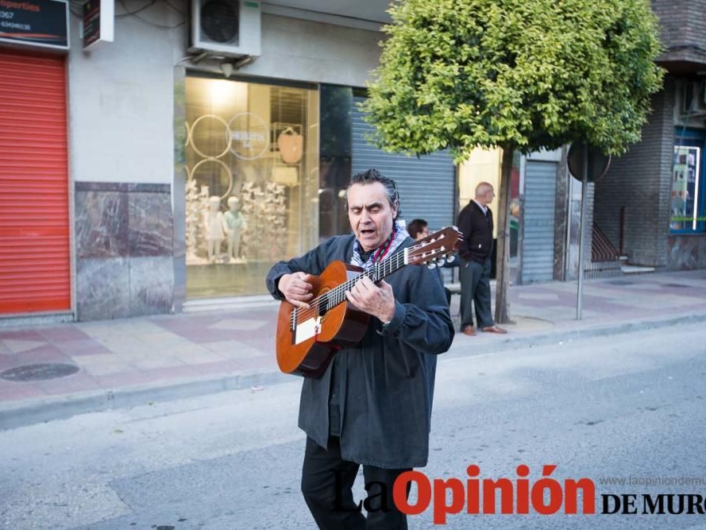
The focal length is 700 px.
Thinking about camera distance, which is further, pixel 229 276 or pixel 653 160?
pixel 653 160

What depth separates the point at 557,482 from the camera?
14.3 feet

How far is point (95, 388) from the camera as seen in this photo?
6.19 metres

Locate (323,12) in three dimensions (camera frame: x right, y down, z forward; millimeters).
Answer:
(-464, -3989, 11111)

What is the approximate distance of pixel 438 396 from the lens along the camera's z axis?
6466mm

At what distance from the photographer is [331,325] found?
2526 millimetres

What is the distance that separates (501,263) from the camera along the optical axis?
30.8 ft

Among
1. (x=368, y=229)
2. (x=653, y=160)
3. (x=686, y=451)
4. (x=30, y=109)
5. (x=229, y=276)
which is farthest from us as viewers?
(x=653, y=160)

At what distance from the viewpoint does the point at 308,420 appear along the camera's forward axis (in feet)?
9.17

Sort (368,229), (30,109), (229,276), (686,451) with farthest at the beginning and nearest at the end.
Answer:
(229,276) → (30,109) → (686,451) → (368,229)

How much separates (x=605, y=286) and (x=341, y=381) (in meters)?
12.3

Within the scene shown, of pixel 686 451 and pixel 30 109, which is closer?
pixel 686 451

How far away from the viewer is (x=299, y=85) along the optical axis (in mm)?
11379

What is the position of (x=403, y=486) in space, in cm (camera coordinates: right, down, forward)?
(19, 82, 259)

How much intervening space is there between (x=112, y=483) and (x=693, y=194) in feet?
54.6

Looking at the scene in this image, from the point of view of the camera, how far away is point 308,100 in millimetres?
11526

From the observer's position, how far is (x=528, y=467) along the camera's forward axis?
4624mm

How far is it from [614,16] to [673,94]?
8918 millimetres

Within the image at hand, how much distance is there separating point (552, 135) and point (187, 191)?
534cm

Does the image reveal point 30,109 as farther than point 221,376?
Yes

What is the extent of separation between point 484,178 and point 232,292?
18.4 feet

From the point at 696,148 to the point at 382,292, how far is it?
56.9 feet

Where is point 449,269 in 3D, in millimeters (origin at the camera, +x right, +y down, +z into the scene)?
(1773, 87, 12860)
